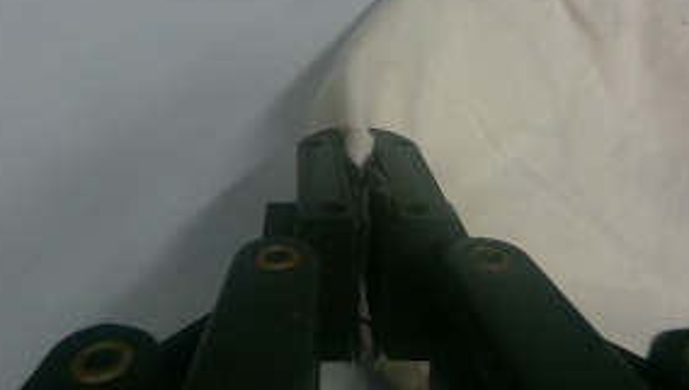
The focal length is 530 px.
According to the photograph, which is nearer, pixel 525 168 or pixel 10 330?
pixel 10 330

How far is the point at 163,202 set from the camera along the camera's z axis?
11.9 centimetres

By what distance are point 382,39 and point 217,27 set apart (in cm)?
4.5

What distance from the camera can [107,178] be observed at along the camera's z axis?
11.9 cm

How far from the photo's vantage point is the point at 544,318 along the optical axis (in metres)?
0.064

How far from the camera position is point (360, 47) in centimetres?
12.9

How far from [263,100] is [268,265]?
7.0cm

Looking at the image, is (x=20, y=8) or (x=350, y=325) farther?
(x=20, y=8)

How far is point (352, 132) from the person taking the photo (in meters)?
0.113

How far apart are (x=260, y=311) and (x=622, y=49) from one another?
0.143 metres

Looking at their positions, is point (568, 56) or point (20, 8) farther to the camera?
point (568, 56)

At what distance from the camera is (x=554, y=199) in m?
0.135

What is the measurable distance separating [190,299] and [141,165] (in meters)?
0.034

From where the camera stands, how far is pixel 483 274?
71 mm

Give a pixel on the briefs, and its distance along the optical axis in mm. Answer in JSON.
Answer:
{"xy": [624, 85], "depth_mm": 152}

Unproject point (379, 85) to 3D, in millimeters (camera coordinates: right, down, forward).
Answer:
(8, -26, 124)

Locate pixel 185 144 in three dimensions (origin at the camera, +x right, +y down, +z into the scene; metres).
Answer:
(-0.039, -0.012, 0.125)

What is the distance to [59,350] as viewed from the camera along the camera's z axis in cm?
6.0
